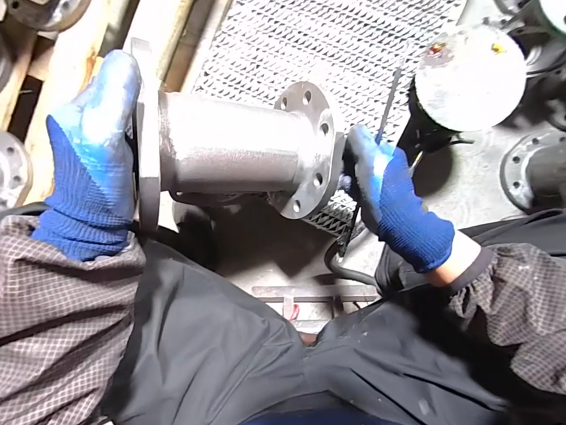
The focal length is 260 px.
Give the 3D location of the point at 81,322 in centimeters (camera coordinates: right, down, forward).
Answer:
(-15.6, 8.5, 19.9)

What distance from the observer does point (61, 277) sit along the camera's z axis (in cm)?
18.2

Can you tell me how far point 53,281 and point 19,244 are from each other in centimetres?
3.2

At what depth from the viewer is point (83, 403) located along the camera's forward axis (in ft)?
0.659

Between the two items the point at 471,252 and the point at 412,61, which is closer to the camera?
the point at 471,252

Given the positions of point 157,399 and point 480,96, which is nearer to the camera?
point 157,399

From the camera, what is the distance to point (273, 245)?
2.525 ft

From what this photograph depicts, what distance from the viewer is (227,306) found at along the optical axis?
37.7 cm

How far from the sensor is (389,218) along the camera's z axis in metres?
0.251

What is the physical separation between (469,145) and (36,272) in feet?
2.678

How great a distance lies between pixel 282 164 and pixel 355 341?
272mm

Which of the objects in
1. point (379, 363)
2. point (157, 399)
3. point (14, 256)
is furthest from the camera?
point (379, 363)

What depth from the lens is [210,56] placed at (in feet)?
1.558

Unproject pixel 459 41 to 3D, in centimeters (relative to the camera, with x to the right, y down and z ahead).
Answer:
(28.0, -27.2, 40.7)

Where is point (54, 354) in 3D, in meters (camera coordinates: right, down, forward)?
(-0.163, 0.101, 0.184)

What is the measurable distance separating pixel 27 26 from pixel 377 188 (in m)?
0.765

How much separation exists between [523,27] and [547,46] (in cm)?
14.2

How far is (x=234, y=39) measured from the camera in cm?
47.7

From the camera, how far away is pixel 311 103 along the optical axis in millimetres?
334

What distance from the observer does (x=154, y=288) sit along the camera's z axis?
0.926 ft

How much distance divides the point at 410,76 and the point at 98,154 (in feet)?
1.601

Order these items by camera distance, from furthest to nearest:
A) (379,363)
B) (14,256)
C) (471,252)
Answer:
(379,363)
(471,252)
(14,256)

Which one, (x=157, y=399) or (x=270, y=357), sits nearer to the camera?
(x=157, y=399)
